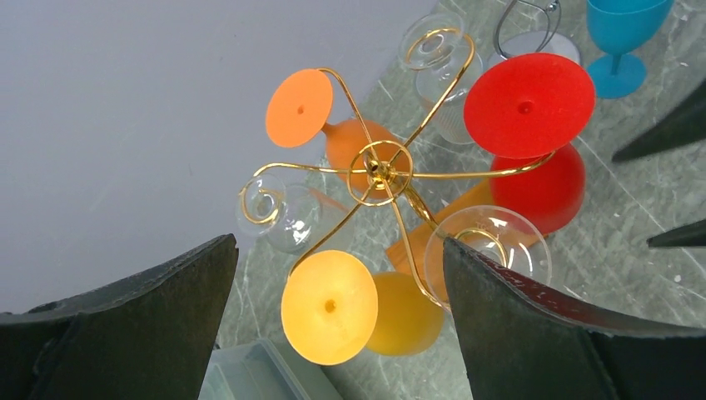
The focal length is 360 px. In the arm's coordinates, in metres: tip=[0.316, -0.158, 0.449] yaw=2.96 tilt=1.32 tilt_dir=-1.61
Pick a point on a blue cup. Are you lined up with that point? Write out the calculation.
Blue cup: at (626, 21)
Spot straight below the gripper: (496, 320)
Offset right in the image ~ 0.200 m
Offset up in the image ~ 0.292 m
Image right, in the arm's axes = (cos(yaw), sin(yaw)) = (cos(2.96), sin(2.96)) = (-0.984, 0.181)
Image up, in the arm's axes = (-sin(yaw), cos(yaw)) = (-0.181, -0.984)
Move = offset right * image right + offset up * image up = 0.200 * (-0.984, 0.181) + 0.292 * (-0.181, -0.984) = (-0.250, -0.251) m
Goal = tip + move = (0.316, -0.158) + (-0.250, -0.251) = (0.066, -0.409) m
Length of the move = sqrt((-0.250)**2 + (-0.251)**2) = 0.354 m
Lined up (within 0.02 m)? 0.354 >= 0.02, so no
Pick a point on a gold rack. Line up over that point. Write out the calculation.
Gold rack: at (388, 179)
Spot straight below the gripper: (496, 320)
Offset right in the image ~ -0.025 m
Offset up in the image ~ 0.087 m
Image right, in the arm's axes = (cos(yaw), sin(yaw)) = (cos(2.96), sin(2.96)) = (-0.984, 0.181)
Image up, in the arm's axes = (-sin(yaw), cos(yaw)) = (-0.181, -0.984)
Move = offset right * image right + offset up * image up = -0.025 * (-0.984, 0.181) + 0.087 * (-0.181, -0.984) = (0.009, -0.090) m
Goal = tip + move = (0.316, -0.158) + (0.009, -0.090) = (0.325, -0.248) m
Length of the move = sqrt(0.009**2 + (-0.090)**2) = 0.090 m
Already lined up (within 0.02 m)? 0.090 >= 0.02, so no
